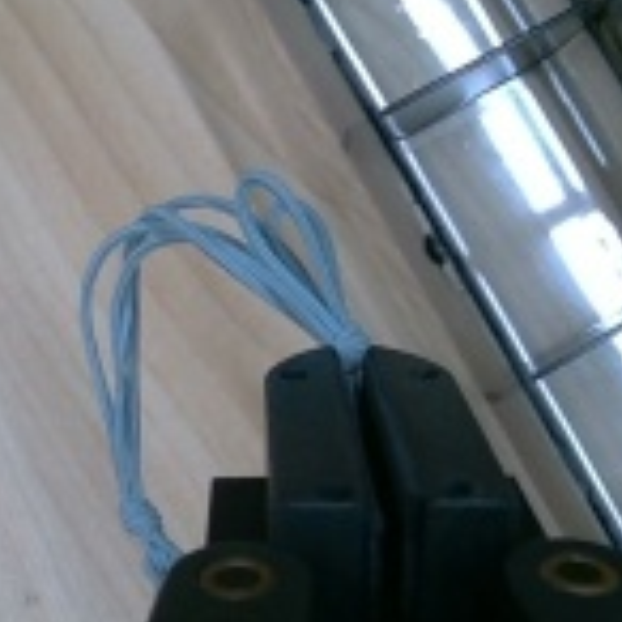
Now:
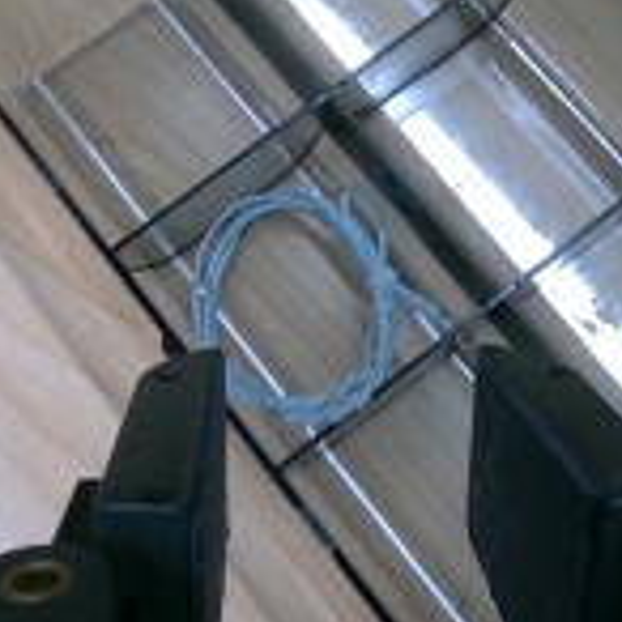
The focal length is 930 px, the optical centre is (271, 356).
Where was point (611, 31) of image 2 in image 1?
out of view
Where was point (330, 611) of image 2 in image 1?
hidden
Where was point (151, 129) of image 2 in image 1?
out of view
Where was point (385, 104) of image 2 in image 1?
out of view
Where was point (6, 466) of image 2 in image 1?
[181, 340]
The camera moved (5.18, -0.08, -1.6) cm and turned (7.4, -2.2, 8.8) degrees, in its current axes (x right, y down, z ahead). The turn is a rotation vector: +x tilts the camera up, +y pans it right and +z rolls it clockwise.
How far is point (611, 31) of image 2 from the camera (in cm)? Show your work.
In image 1: out of view, so can't triangulate
Depth by eye: about 23.1 cm
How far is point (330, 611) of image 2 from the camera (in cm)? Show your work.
In image 1: hidden, so can't triangulate
Depth by eye: about 20.7 cm
